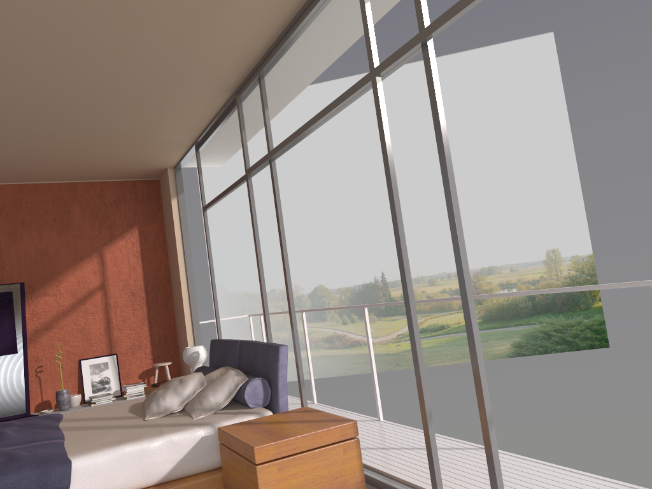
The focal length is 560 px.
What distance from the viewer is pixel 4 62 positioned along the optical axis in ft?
13.1

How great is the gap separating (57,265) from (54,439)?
4.38 metres

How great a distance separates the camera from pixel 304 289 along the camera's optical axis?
24.5m

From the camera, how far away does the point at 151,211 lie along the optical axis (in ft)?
25.9

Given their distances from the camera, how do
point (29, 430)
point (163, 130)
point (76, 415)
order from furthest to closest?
point (163, 130)
point (76, 415)
point (29, 430)

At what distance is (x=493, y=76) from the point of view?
23156 mm

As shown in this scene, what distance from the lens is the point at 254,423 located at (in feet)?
10.4

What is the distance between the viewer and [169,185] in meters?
7.50

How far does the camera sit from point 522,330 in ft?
73.5

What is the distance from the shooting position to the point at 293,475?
271 cm

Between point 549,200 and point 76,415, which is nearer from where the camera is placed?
point 76,415

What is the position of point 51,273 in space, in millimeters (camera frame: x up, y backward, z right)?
(-371, -7228, -3517)

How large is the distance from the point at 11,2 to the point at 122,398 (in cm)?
515

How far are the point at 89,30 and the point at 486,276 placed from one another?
68.5 feet

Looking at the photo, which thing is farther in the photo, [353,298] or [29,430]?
[353,298]

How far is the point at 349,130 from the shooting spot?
24.4 metres

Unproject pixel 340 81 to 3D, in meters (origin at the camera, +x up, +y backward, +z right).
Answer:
(7.11, -24.59, 0.65)

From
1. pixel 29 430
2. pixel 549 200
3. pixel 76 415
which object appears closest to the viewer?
pixel 29 430

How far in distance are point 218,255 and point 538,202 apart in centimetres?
1381

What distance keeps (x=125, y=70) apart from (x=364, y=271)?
65.4 ft

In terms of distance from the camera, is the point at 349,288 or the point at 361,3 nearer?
the point at 361,3

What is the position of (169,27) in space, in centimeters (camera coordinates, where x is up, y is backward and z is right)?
(147, -383, -106)

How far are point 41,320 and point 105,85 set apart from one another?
3794 millimetres
